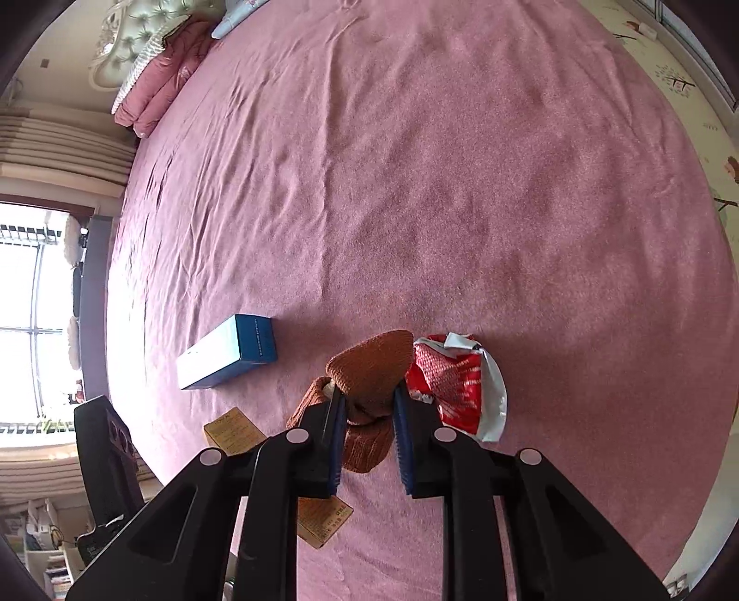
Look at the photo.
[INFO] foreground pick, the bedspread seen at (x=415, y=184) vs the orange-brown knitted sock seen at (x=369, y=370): orange-brown knitted sock
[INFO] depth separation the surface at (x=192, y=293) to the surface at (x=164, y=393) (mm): 73
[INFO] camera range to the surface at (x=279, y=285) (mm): 285
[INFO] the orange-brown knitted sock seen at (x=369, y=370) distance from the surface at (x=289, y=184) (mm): 244
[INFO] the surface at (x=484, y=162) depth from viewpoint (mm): 180
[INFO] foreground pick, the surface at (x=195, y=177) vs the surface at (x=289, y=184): surface at (x=289, y=184)
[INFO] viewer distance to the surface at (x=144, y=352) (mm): 556
